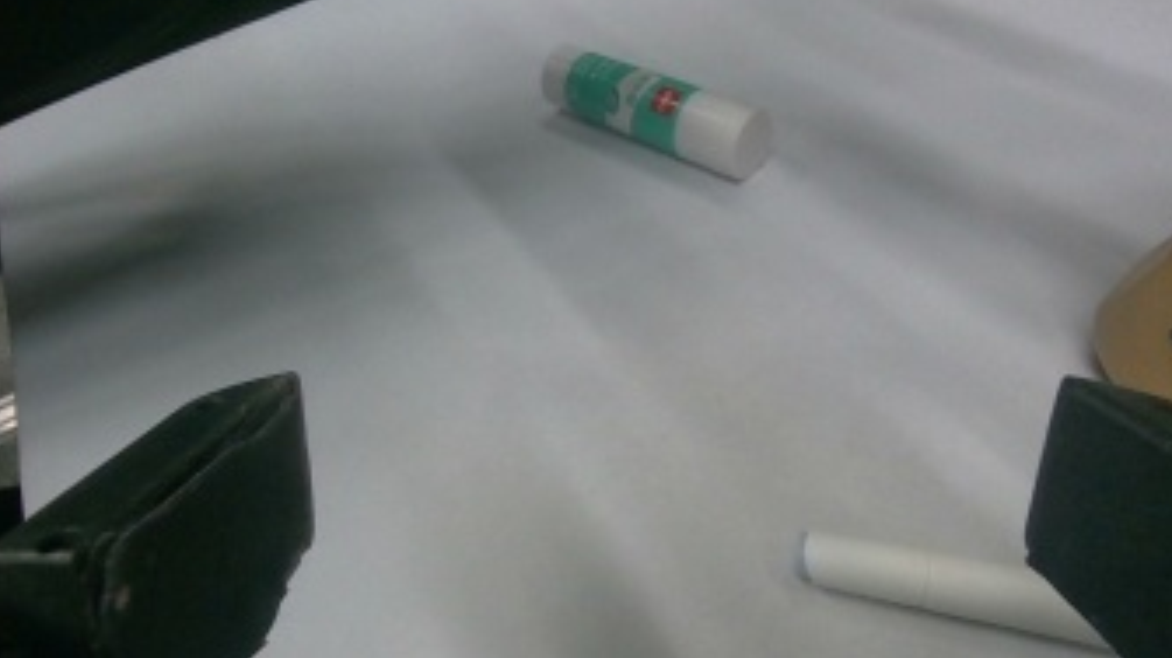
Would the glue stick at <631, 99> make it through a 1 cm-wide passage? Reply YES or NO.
NO
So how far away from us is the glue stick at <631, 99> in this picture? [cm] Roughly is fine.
Roughly 28 cm
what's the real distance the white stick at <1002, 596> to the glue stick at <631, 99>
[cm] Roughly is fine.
Roughly 20 cm
